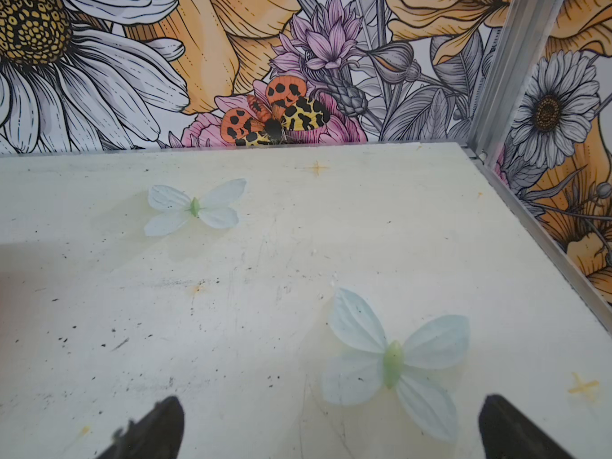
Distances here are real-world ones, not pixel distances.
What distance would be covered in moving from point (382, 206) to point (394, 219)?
22 mm

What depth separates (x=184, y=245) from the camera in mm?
285

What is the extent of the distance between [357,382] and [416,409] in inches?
1.54

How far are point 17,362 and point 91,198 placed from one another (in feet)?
0.56

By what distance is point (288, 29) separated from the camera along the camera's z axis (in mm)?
367

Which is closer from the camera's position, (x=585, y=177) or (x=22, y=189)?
(x=585, y=177)

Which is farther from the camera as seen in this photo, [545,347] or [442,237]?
[442,237]

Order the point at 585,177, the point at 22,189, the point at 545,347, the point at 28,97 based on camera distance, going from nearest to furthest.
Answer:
the point at 545,347
the point at 585,177
the point at 22,189
the point at 28,97

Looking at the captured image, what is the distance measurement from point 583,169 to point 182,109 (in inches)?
19.06

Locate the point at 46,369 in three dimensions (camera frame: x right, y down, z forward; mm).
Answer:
(-167, 86, 212)

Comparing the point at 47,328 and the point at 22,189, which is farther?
the point at 22,189

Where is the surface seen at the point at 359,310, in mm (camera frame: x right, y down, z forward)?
(42, 59, 228)

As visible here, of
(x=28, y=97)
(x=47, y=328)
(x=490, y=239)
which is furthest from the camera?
(x=28, y=97)

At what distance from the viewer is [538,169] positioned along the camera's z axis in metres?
0.36

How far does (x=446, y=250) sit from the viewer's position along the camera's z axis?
26.5cm

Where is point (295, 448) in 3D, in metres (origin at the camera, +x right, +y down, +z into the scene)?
(-0.005, 0.117, 0.170)

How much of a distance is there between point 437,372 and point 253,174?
0.27 meters

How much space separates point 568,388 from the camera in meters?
0.18

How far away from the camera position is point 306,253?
27.2 centimetres

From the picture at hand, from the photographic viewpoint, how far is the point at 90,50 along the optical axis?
379 millimetres

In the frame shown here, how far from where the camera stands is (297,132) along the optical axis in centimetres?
44.5

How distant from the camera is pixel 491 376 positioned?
0.19m

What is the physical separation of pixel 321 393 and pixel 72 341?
0.581 feet
